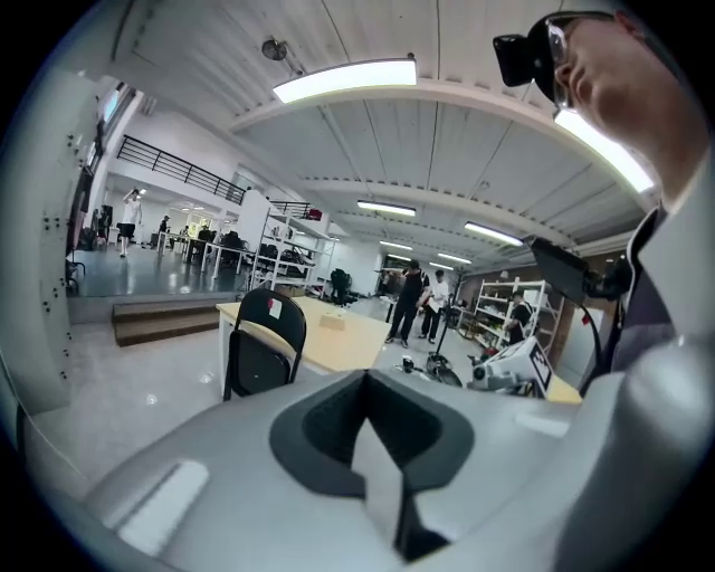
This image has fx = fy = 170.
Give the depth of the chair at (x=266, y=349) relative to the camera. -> About 0.69m
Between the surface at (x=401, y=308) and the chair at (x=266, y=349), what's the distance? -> About 2.68m
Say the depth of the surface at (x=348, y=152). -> About 2.16m
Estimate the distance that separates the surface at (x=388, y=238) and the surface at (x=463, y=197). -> About 2.96m
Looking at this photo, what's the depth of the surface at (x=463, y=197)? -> About 2.55m
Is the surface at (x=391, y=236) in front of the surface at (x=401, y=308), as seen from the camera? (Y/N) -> N
